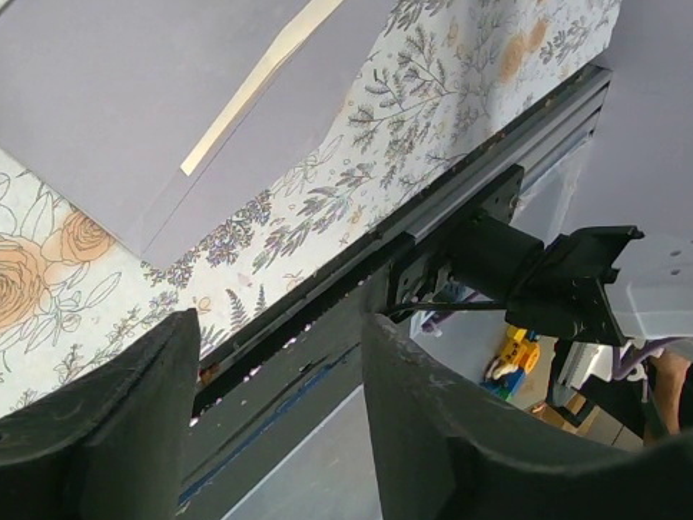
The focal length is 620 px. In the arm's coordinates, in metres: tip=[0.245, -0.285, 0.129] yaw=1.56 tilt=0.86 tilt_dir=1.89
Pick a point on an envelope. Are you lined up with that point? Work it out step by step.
Envelope: pixel (158, 75)
Spot straight below the gripper: (28, 166)
Gap right in the image ≈ 0.058 m
Gap up in the image ≈ 0.018 m
Image right, in the arm's axes = (cos(yaw), sin(yaw)) = (cos(1.56), sin(1.56)) = (0.011, 1.000)
Image up, in the arm's axes = (-sin(yaw), cos(yaw)) = (-1.000, 0.011)
Move = gap right × image right + gap up × image up = 0.058 × (0.011, 1.000) + 0.018 × (-1.000, 0.011) = (-0.017, 0.058) m
New position = tip + move = (0.245, -0.285) + (-0.017, 0.058) = (0.228, -0.227) m
Length of the move = √((-0.017)² + 0.058²) = 0.060 m
Lined up (within 0.02 m)? 0.060 ≥ 0.02, so no
